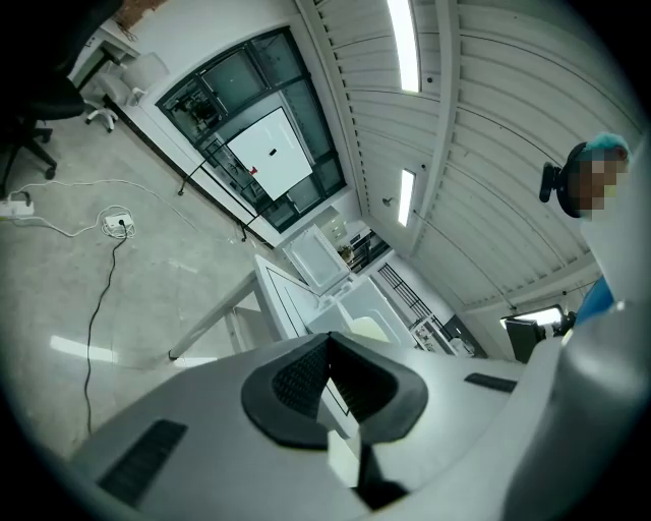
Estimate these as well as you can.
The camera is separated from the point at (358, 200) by 4225 mm.
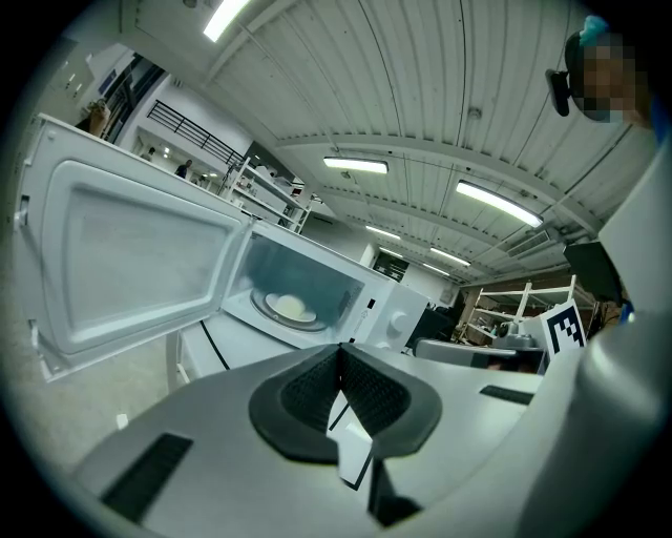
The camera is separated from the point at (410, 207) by 3400 mm.
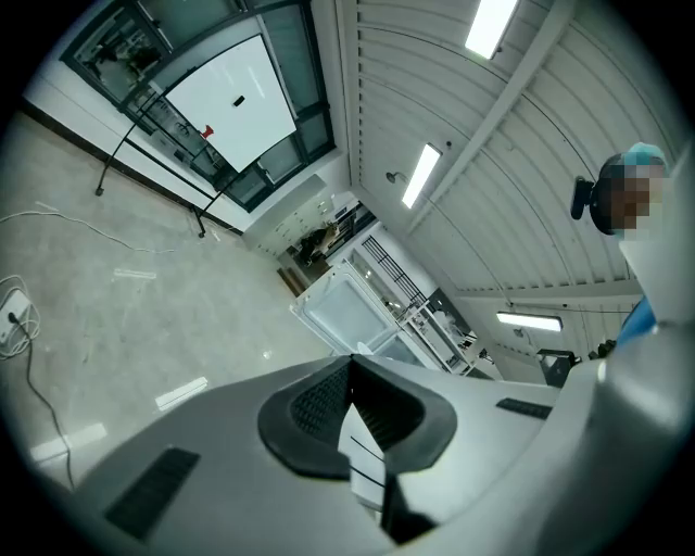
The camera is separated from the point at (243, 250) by 2596 mm.
